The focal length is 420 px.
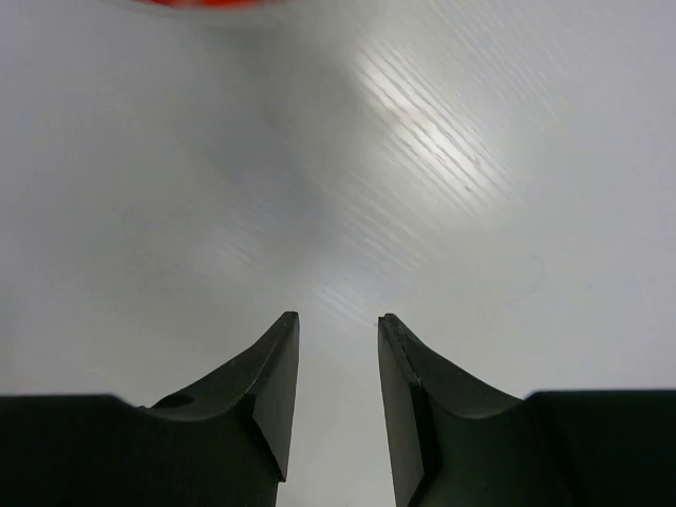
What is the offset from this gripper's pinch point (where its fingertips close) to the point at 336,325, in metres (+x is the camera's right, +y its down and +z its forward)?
(-0.003, 0.018, 0.098)

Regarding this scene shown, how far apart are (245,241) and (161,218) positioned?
4.4 cm

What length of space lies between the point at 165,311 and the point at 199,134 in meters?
0.10

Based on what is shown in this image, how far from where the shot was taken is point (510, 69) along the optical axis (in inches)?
7.36

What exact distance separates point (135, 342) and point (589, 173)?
0.27 metres

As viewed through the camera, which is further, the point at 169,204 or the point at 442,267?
the point at 442,267

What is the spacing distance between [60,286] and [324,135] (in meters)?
0.17

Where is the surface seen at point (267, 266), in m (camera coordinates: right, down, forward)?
(-0.043, 0.004, 0.227)

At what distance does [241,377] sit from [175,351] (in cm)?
18.6

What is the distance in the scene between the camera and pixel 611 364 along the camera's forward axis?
0.888ft

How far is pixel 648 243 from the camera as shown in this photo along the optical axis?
0.23m

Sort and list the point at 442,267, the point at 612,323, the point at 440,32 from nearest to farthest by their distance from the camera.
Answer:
the point at 440,32
the point at 442,267
the point at 612,323

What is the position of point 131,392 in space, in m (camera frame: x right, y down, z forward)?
(-0.137, 0.086, 0.264)

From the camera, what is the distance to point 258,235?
21.9 centimetres

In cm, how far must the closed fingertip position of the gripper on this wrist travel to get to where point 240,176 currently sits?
9.6

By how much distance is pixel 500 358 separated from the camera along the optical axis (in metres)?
0.26

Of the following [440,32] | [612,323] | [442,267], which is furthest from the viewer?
[612,323]

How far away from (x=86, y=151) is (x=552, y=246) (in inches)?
9.64

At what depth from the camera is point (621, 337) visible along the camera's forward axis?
260 millimetres

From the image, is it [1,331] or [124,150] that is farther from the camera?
[1,331]

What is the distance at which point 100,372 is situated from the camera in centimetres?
25.6

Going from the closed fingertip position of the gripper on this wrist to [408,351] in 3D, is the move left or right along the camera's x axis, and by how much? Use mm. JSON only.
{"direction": "right", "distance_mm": 18}

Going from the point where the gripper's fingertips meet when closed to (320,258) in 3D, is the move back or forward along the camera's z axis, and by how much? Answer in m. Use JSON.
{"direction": "forward", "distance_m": 0.078}

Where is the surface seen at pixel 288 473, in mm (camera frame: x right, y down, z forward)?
(-42, 159, 306)

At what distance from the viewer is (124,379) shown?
25.9 centimetres

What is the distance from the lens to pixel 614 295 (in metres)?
0.24

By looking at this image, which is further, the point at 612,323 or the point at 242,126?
the point at 612,323
